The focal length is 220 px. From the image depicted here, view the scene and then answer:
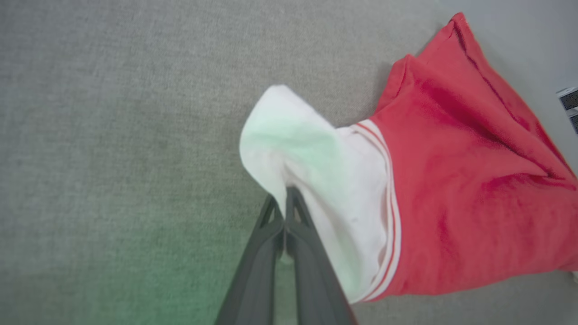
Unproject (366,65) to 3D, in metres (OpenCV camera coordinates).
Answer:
(0.060, -0.069, 0.167)

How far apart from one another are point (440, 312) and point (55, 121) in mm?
244

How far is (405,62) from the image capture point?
0.543 feet

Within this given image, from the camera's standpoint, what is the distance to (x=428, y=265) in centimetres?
12.9

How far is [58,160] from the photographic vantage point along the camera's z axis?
9.6 cm

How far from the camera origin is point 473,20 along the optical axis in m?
0.26

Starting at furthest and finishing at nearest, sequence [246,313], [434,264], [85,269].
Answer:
[434,264] > [85,269] > [246,313]

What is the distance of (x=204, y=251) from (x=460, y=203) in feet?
0.55

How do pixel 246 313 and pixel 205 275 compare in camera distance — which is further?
pixel 205 275

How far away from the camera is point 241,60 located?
0.451 feet

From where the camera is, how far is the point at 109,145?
0.339ft

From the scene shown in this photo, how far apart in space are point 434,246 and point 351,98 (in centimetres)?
10.8

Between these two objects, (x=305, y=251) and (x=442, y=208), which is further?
(x=442, y=208)

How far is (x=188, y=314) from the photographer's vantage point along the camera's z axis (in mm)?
96

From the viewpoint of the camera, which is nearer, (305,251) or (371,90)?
(305,251)

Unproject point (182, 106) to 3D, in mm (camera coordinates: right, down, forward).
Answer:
(-57, -27, 118)

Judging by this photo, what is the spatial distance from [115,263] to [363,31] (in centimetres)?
22.2

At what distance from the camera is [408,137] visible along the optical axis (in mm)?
149

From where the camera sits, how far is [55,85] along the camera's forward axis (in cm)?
10.4

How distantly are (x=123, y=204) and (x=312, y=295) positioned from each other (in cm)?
9.3

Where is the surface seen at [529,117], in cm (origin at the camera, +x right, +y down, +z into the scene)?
(24.9, -3.9, 21.4)

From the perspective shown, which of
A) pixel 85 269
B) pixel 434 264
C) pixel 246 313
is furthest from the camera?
pixel 434 264

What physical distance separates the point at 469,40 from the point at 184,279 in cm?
33.2
